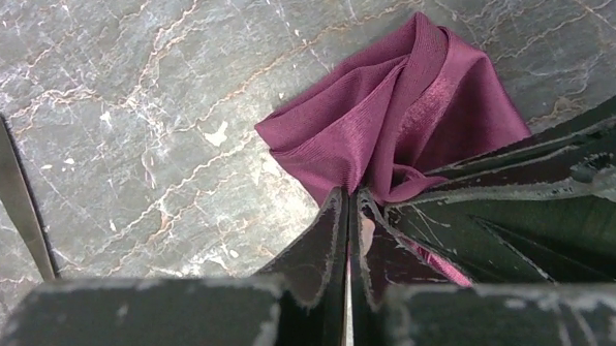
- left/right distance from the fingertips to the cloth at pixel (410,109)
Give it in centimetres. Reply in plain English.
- Roughly 2.1 centimetres to the right for the cloth at pixel (410,109).
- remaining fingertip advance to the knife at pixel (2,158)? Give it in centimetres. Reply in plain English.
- 3.2 centimetres from the fingertips.
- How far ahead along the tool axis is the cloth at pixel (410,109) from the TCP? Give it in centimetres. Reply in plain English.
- Still 2.4 centimetres.
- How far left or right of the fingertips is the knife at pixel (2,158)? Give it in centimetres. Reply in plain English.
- 14.5 centimetres to the left, more or less.
